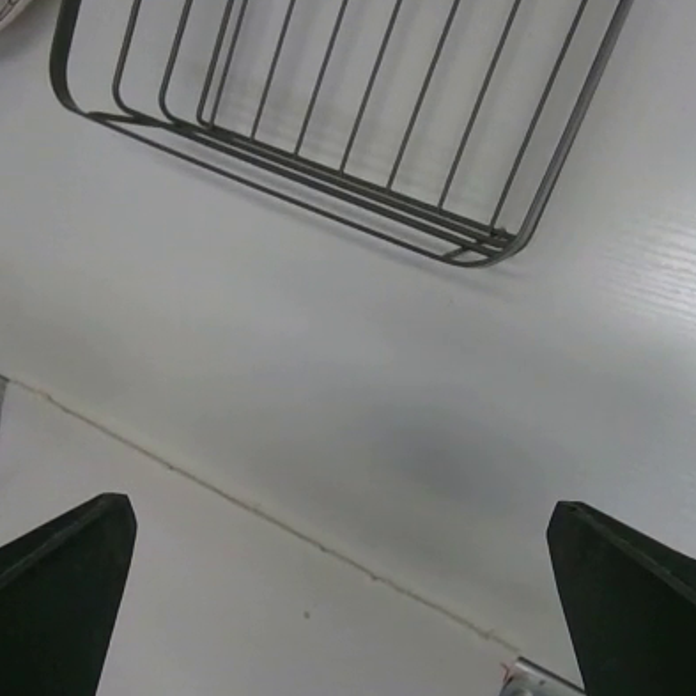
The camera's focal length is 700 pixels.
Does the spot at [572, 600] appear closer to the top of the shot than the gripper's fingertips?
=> no
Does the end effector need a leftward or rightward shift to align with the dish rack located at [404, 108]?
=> right
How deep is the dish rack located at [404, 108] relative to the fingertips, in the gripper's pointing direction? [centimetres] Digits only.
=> 28.1
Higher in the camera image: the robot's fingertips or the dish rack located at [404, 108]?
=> the dish rack located at [404, 108]
